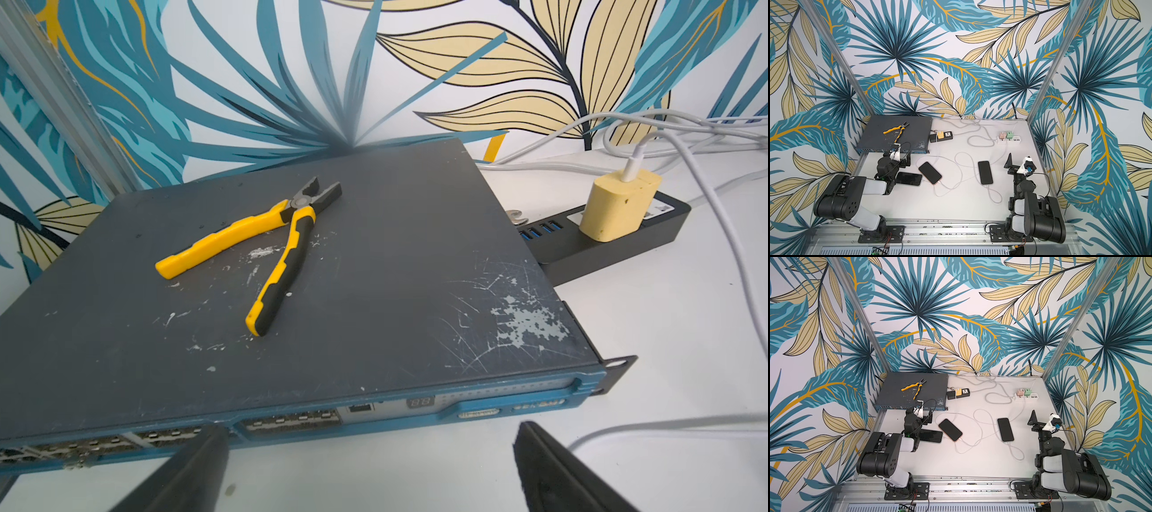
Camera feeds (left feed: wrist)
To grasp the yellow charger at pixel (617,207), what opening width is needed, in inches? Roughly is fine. It's about 2 inches across.
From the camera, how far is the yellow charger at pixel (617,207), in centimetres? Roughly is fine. 23 centimetres or so.
